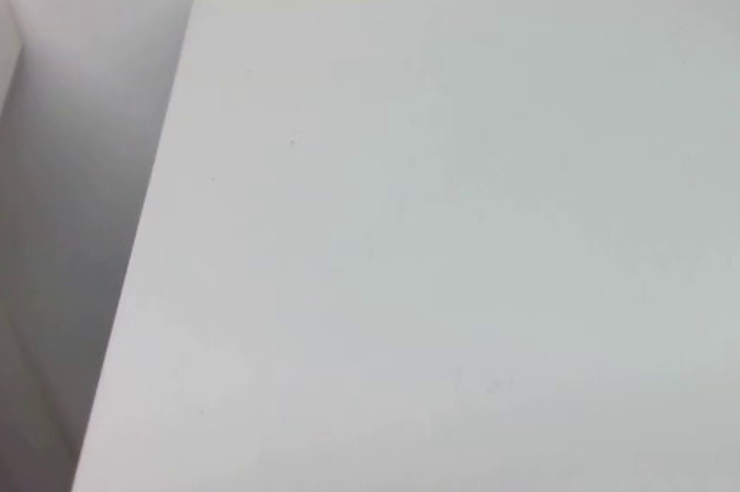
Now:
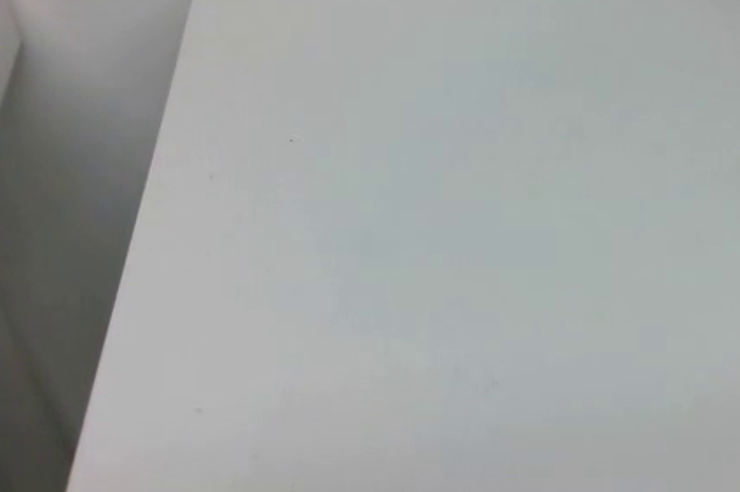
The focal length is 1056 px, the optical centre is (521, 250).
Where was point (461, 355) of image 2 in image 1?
[463, 356]
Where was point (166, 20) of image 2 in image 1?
[167, 23]
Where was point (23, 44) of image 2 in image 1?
[24, 48]
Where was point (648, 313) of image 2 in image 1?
[650, 313]
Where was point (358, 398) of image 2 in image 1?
[360, 401]
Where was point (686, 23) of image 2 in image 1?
[686, 22]
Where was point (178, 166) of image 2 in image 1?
[179, 170]
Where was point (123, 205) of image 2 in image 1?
[125, 208]
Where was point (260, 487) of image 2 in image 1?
[263, 490]
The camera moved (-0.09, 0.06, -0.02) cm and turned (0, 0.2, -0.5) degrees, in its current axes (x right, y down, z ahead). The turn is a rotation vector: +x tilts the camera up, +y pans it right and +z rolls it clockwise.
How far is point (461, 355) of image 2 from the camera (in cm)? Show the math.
Match in image 1: (463, 356)
Lens distortion: small
Without the rotation = (463, 356) rotated by (0, -0.2, 0.5) degrees = (458, 355)
Disparity in x = 458 - 461 = -3 px, too small to triangulate
Depth by eye ≈ 33.5 cm
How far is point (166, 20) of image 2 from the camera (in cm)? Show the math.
Match in image 1: (167, 23)
Lens distortion: small
Without the rotation = (167, 23) rotated by (0, -0.2, 0.5) degrees = (165, 20)
Disparity in x = 165 - 166 = -1 px, too small to triangulate
Depth by eye ≈ 56.7 cm
